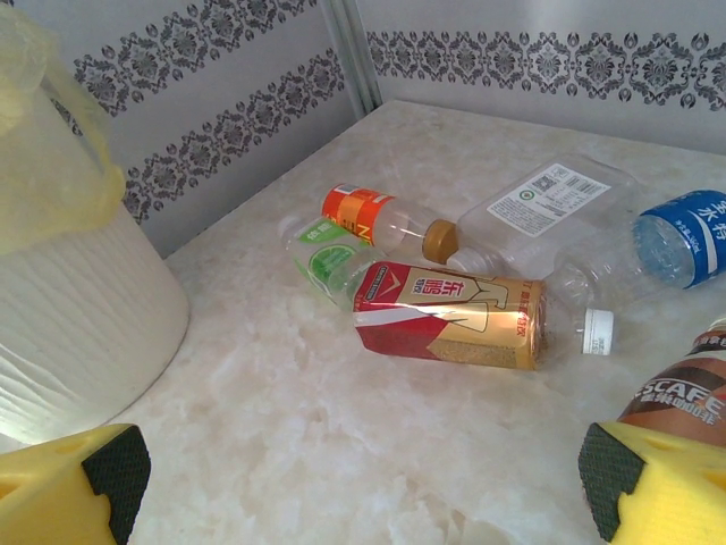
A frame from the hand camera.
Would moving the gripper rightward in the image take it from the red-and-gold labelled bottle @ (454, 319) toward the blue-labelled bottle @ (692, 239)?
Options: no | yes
yes
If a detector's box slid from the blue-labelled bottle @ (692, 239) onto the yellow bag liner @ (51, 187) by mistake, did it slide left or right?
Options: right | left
left
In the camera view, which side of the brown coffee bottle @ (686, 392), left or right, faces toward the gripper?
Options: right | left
left
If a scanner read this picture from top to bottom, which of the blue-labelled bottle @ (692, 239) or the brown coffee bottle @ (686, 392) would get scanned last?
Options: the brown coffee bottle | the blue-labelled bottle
the brown coffee bottle
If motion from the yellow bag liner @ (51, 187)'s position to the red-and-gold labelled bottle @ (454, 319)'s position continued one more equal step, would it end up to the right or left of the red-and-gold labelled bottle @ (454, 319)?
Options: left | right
right
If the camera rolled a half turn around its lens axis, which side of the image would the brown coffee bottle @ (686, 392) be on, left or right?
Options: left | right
left
